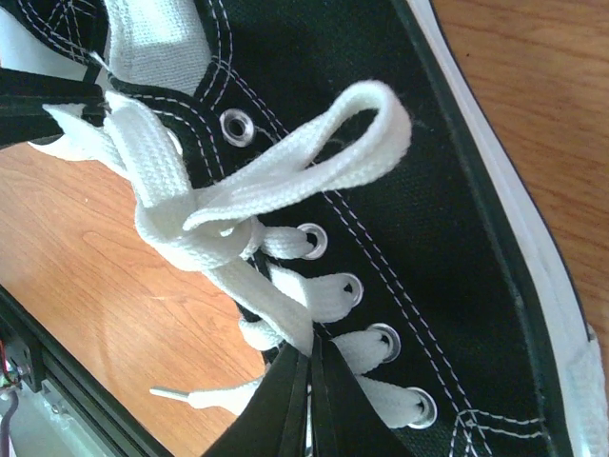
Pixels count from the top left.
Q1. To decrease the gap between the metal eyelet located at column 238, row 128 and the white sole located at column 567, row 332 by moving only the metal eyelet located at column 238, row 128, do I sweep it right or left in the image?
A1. right

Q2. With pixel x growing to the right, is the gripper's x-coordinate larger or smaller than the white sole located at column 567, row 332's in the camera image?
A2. smaller

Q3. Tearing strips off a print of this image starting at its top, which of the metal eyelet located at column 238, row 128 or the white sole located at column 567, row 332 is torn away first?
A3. the metal eyelet

